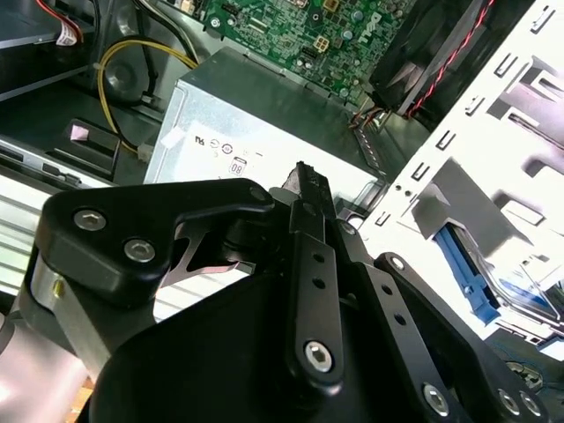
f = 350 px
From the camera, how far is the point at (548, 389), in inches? 76.8 in.
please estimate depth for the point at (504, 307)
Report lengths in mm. 279 mm.
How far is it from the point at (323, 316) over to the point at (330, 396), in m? 0.017 m.
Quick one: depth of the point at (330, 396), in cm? 6.0 cm.
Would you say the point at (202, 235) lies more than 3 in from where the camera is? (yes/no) Yes.
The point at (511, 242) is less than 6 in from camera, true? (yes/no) No.
